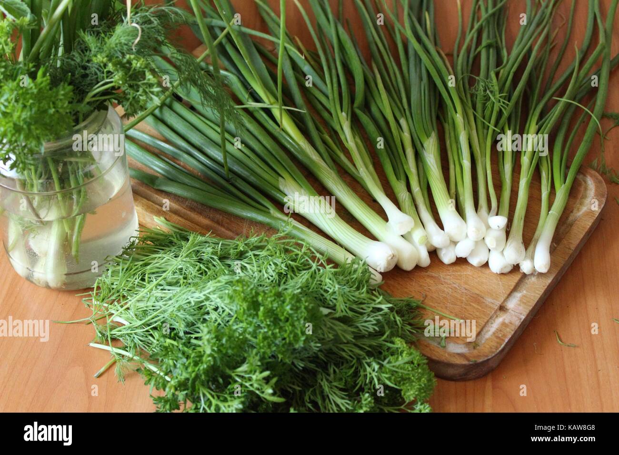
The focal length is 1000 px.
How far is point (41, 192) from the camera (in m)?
0.590
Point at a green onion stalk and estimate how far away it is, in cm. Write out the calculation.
Location: (259, 170)
Edges: (164, 103), (393, 263)
Size in pixels = √((393 - 164)² + (263 - 103)²) = 279 px
Actual size ≈ 19.0 cm
Distance = focal length × actual size / size in pixels = 1000 × 19.0 / 279 = 68.1 cm
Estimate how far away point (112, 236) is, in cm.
63.5
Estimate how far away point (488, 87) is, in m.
0.722
